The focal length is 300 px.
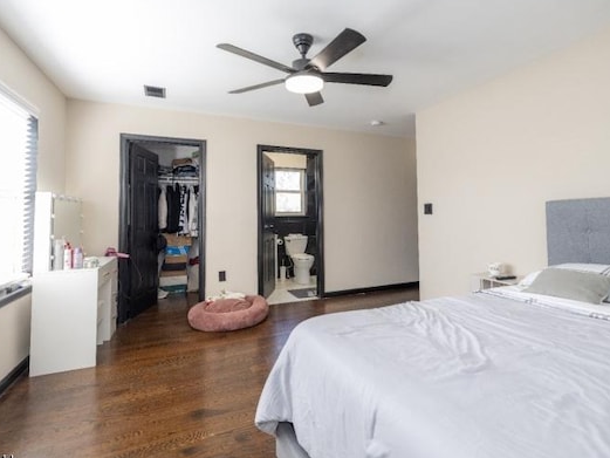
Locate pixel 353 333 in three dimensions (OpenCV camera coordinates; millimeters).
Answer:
(209, 439, 1276)

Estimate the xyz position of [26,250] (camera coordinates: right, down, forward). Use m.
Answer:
(-2.20, 0.16, 2.59)

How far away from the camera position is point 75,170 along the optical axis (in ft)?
11.0

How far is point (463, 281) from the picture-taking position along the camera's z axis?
3.07 m

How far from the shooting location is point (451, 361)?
993 mm

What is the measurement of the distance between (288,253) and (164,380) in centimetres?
340

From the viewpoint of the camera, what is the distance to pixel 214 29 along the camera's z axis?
81.9 inches

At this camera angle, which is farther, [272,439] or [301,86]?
[301,86]

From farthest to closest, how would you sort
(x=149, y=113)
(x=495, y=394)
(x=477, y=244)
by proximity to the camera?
(x=149, y=113), (x=477, y=244), (x=495, y=394)

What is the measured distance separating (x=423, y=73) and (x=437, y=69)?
0.40 ft

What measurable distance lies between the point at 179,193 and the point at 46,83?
202 centimetres

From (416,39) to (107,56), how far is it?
2.39 metres

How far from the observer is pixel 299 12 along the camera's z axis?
6.10 ft

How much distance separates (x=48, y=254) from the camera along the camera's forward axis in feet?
8.19

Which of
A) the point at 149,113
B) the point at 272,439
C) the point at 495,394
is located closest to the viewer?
the point at 495,394

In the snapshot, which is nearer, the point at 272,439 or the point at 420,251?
the point at 272,439

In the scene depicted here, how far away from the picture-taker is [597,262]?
6.39 ft

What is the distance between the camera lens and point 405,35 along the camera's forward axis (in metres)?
2.08

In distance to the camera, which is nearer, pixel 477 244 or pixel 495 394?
pixel 495 394

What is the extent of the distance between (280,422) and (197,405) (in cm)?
82

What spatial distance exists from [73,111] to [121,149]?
56 cm

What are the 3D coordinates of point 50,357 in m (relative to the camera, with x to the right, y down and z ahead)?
(-1.85, 0.94, 2.39)

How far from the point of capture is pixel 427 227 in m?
3.55
